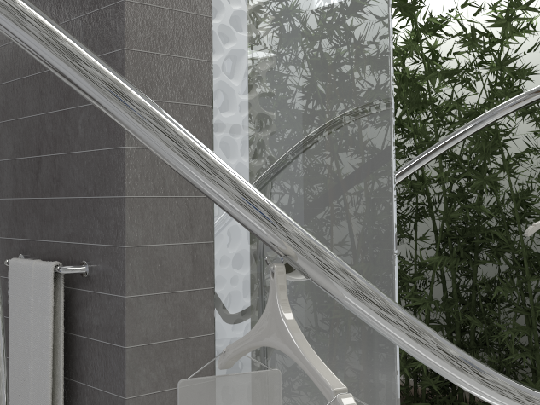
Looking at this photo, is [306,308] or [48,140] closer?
[48,140]

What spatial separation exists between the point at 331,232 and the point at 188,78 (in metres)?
0.77

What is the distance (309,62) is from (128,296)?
101cm

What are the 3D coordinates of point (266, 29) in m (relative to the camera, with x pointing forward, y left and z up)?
(2.38, 0.01, 0.55)

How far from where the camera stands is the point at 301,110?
2.49m

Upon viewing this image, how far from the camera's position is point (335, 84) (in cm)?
261

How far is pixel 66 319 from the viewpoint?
87.7 inches

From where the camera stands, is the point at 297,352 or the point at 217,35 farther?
the point at 217,35

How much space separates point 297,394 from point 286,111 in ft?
2.98

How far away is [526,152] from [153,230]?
3.52 m

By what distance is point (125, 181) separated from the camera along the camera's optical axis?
2001 mm

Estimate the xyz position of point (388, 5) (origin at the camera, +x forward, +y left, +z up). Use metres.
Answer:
(2.82, -0.44, 0.73)

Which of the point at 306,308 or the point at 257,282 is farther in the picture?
the point at 306,308

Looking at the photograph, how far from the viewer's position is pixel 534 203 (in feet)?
17.1

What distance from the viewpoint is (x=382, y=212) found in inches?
110

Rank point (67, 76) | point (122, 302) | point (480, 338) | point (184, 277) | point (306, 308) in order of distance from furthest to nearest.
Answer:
point (480, 338) → point (306, 308) → point (184, 277) → point (122, 302) → point (67, 76)

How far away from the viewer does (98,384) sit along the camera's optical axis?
2.10 metres

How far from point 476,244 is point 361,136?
285 centimetres

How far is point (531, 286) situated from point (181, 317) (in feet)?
11.7

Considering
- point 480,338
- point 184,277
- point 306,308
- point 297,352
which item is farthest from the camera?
point 480,338

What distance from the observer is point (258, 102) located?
2.35 meters

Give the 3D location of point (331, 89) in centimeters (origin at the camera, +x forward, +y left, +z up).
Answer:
(259, -21, 39)

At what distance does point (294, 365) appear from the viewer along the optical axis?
96.7 inches
